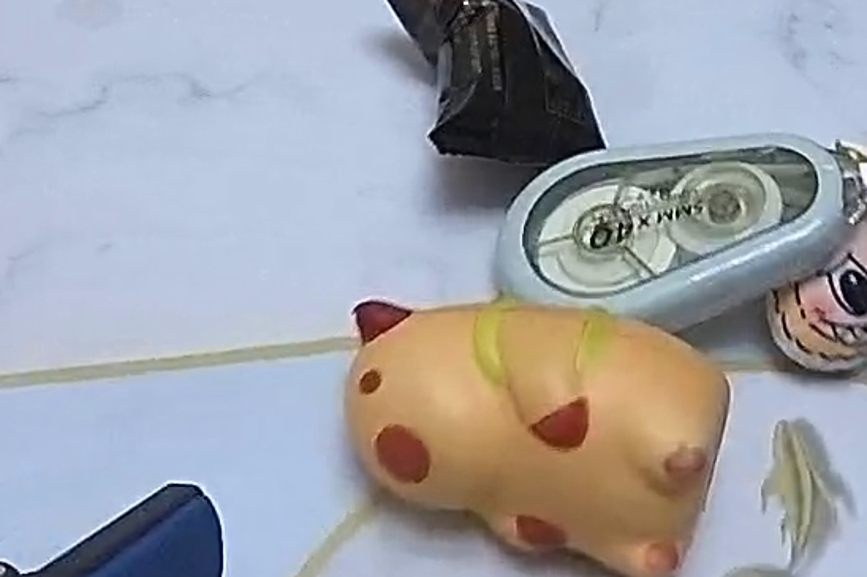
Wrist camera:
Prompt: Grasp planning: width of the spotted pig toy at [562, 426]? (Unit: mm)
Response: Roughly 46 mm

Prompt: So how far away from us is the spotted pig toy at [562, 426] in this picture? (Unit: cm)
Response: Roughly 21.1 cm

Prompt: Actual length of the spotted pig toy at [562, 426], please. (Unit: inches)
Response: Roughly 2.8 in

